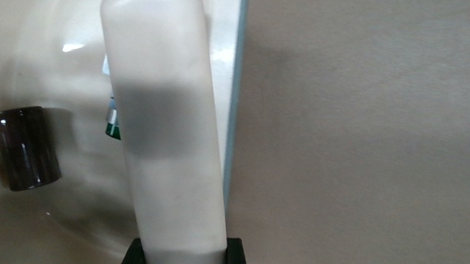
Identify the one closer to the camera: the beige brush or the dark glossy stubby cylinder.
The beige brush
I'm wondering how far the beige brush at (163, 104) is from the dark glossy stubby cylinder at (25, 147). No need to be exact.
11 centimeters
